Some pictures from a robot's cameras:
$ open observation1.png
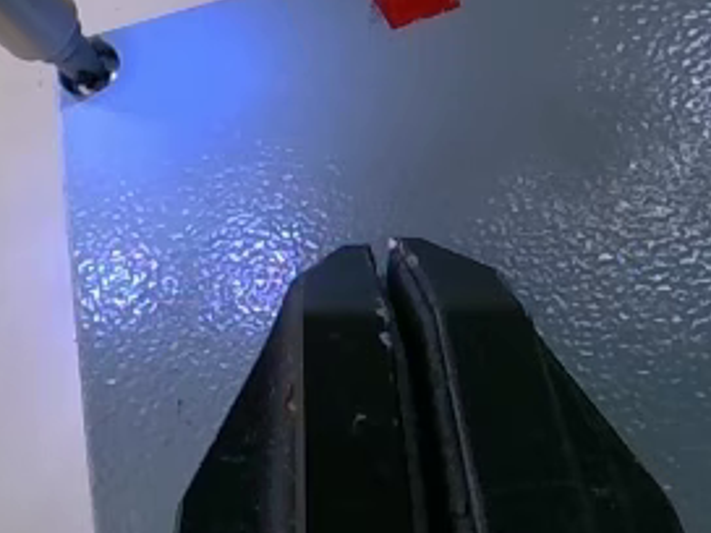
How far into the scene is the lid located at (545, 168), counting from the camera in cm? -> From the viewpoint of this photo, the lid located at (545, 168) is 10.7 cm away.
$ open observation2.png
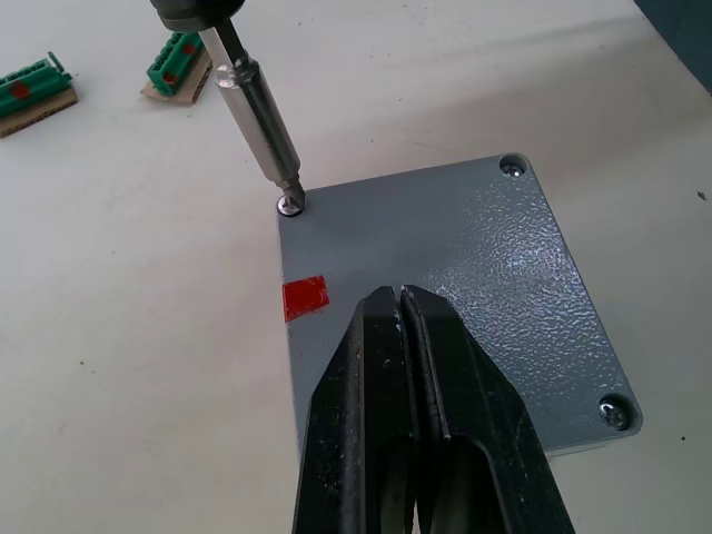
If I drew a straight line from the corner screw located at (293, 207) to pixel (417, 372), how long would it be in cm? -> Measured in 3D, the distance from the corner screw located at (293, 207) to pixel (417, 372) is 6.6 cm.
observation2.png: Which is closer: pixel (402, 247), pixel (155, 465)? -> In the depth comparison of pixel (402, 247) and pixel (155, 465), the closer one is pixel (402, 247).
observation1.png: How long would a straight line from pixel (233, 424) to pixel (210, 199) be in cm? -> Pixel (233, 424) and pixel (210, 199) sit about 4.2 cm from each other.
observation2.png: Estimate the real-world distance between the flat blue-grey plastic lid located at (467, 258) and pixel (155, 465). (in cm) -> Straight-line distance, the flat blue-grey plastic lid located at (467, 258) to pixel (155, 465): 11.7 cm.
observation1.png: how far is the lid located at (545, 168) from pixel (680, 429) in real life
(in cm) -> The real-world distance between pixel (680, 429) and the lid located at (545, 168) is approximately 2.9 cm.
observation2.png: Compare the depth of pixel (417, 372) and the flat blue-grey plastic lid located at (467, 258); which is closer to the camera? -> In the depth comparison of pixel (417, 372) and the flat blue-grey plastic lid located at (467, 258), the closer one is pixel (417, 372).
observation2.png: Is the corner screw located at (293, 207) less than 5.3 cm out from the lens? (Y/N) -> N
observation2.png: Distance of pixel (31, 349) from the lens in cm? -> The distance from the camera to pixel (31, 349) comes out to 16.3 cm.
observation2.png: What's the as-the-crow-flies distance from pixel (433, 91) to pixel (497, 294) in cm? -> Measured point to point, pixel (433, 91) and pixel (497, 294) are 13.9 cm apart.
